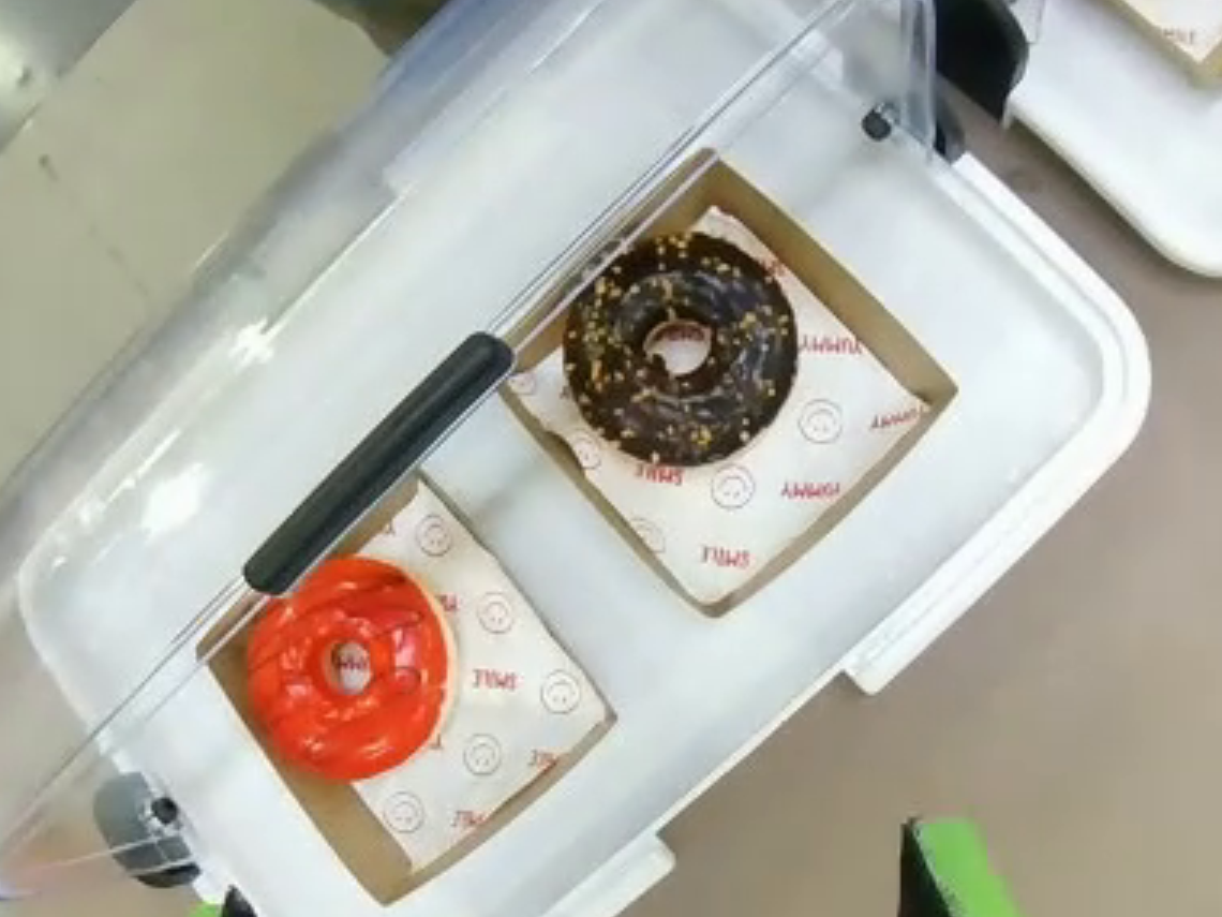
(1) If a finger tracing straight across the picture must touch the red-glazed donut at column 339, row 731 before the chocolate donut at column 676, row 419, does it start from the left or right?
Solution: Left.
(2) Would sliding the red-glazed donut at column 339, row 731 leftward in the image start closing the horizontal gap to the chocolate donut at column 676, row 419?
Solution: No.
